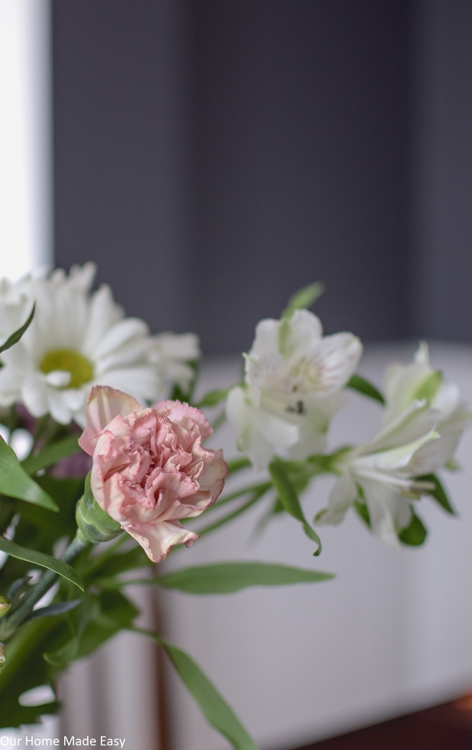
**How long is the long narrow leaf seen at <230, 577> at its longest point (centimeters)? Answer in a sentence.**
I'd guess 9.3 centimetres.

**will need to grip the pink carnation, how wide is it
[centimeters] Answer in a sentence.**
I'd estimate 5.0 centimetres.

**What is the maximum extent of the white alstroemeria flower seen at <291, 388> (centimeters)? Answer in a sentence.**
I'd put the white alstroemeria flower seen at <291, 388> at 5.9 centimetres.

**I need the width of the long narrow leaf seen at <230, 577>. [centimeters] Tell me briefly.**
About 1.3 centimetres across.

